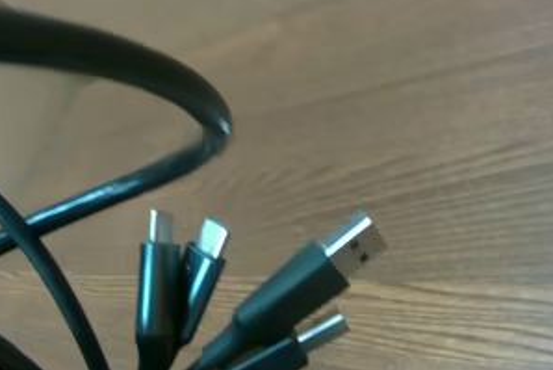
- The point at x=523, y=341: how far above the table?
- 0.0 centimetres
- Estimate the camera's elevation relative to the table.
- 38.3 centimetres
